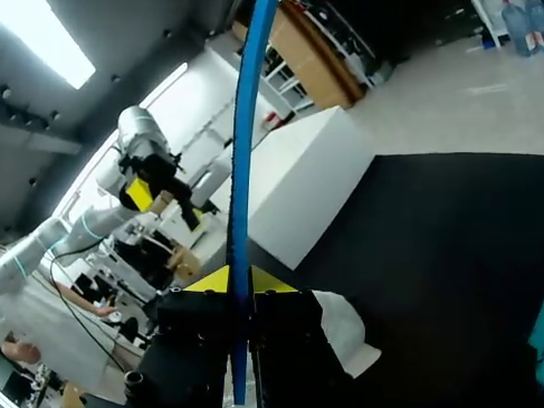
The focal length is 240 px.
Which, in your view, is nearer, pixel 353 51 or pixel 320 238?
pixel 320 238

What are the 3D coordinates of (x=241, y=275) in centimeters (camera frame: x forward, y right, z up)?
(9.2, -1.2, -2.9)

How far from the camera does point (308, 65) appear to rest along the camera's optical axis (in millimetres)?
2950

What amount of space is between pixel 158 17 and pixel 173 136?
7.784ft

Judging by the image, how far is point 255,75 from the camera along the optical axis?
0.241 ft

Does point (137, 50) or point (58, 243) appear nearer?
point (58, 243)

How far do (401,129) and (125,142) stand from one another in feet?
6.873

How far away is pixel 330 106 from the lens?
335.9cm

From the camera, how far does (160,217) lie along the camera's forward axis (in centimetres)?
407.2

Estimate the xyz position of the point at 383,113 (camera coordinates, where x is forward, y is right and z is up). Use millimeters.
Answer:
(2213, 1229, 929)

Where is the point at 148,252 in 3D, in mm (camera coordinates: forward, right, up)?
(3903, -2261, -937)

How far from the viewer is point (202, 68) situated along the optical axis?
13.569ft

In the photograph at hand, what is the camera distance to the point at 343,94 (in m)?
2.954

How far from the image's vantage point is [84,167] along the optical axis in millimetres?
3601

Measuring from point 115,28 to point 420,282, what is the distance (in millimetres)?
4112

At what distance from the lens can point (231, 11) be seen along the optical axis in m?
3.486

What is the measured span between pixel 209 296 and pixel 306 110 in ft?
16.019

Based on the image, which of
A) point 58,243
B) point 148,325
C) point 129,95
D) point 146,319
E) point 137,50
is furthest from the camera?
point 129,95

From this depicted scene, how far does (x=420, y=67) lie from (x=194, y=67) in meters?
4.123

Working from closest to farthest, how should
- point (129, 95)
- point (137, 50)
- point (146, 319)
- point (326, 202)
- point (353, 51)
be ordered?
1. point (326, 202)
2. point (146, 319)
3. point (353, 51)
4. point (137, 50)
5. point (129, 95)

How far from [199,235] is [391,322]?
374.9 cm

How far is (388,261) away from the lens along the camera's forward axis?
0.301m

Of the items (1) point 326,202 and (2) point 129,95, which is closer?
(1) point 326,202
